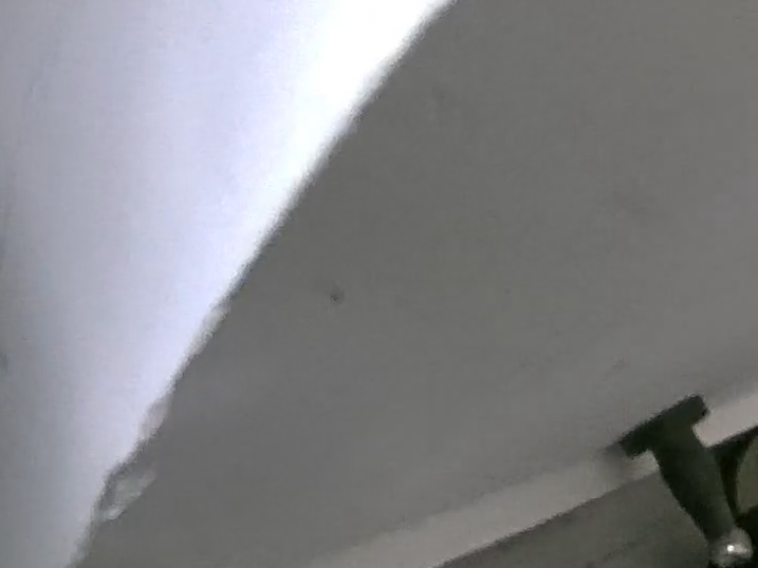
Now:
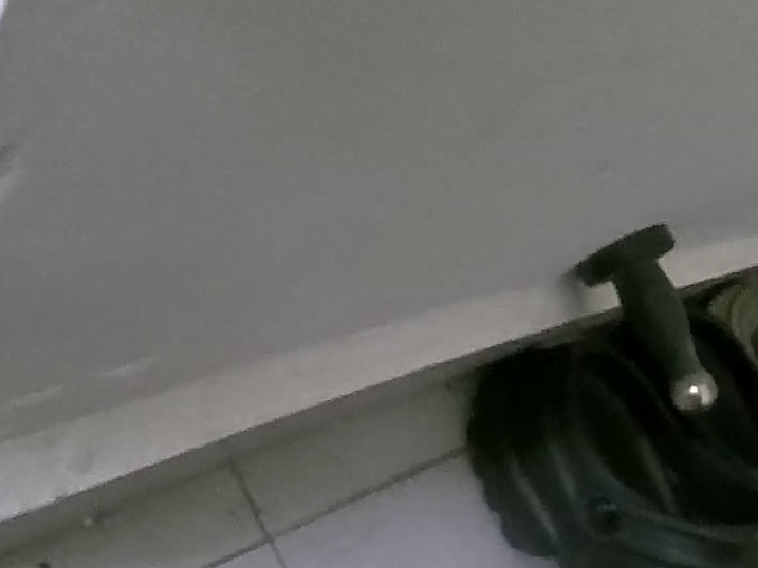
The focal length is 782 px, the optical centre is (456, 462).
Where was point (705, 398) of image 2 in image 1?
[743, 554]
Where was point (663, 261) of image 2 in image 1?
[697, 427]
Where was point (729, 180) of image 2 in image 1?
[756, 349]
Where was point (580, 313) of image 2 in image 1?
[625, 480]
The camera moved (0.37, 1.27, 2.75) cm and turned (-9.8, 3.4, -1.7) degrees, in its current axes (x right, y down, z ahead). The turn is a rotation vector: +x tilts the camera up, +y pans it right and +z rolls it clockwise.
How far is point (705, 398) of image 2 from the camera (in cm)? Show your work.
Match in image 1: (743, 554)
Lens distortion: too large to triangulate
Depth by eye ~ 30.2 cm
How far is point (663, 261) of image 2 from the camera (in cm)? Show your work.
Match in image 1: (697, 427)
Lens distortion: too large to triangulate
Depth by eye ~ 35.9 cm
